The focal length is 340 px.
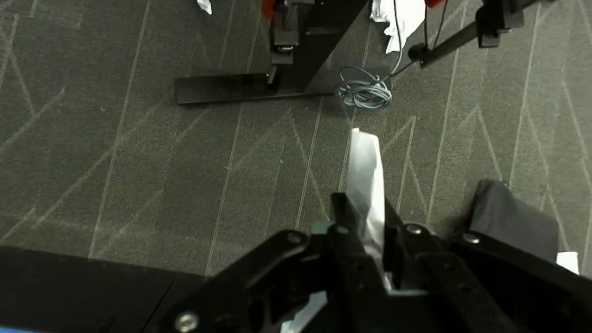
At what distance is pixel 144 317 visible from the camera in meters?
0.614

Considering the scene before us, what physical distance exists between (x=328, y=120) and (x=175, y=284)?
0.617m

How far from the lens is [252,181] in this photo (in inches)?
39.11

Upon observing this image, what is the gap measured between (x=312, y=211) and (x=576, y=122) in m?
0.969

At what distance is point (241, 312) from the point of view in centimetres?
8.7

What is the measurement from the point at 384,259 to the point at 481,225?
1.064m

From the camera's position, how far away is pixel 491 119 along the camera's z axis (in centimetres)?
112.6

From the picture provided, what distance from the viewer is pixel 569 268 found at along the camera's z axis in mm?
1147

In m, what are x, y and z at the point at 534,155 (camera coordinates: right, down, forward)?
(0.803, -0.042, 1.146)

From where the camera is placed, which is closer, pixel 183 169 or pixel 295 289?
pixel 295 289

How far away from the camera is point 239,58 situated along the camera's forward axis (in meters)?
0.988

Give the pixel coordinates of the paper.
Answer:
(366, 171)

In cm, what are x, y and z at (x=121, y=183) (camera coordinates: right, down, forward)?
(-48.3, 4.3, 93.5)

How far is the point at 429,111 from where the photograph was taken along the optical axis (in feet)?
3.589

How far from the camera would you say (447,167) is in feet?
3.620

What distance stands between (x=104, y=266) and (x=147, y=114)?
1.367 feet

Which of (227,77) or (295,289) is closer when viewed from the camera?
(295,289)

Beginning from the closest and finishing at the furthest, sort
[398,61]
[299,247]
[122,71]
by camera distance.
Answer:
[299,247]
[122,71]
[398,61]
